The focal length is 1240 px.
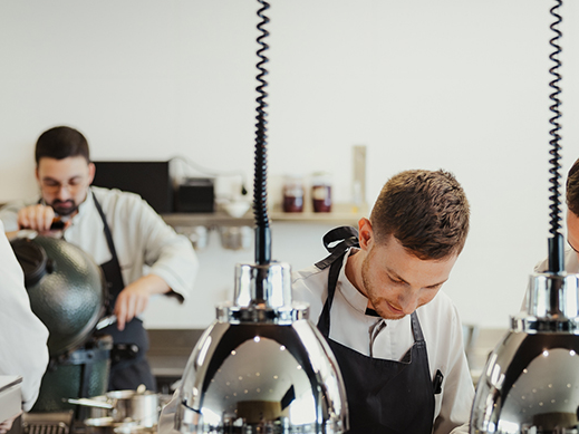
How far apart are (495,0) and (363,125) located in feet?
2.43

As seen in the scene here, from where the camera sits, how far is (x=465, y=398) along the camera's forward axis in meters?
2.43

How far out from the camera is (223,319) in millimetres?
1476

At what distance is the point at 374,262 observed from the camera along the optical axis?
2253 mm

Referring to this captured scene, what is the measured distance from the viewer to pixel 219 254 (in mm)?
5186

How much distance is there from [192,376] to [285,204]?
3592 mm

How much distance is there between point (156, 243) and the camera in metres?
4.71

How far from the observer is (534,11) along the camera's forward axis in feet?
16.6

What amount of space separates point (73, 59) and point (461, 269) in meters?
1.79

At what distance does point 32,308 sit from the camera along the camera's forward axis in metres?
3.31

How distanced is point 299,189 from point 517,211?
90 centimetres

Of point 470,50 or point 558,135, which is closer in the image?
point 558,135

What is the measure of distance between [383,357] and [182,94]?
9.42 ft

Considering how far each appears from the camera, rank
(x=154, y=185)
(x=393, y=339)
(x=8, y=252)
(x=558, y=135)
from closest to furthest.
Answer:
(x=558, y=135)
(x=393, y=339)
(x=8, y=252)
(x=154, y=185)

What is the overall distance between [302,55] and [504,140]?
0.89 meters

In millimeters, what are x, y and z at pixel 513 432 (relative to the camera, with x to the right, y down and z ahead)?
(257, 246, 1406)

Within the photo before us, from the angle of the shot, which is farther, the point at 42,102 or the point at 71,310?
the point at 42,102

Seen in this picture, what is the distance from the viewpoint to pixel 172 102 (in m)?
5.12

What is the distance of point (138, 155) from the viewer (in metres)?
5.13

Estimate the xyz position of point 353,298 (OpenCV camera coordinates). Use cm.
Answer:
(13, 16, 243)

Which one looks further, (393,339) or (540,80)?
(540,80)

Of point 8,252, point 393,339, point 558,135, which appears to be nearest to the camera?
point 558,135

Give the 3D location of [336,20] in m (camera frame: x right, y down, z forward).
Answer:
(0.19, -0.80, 5.06)
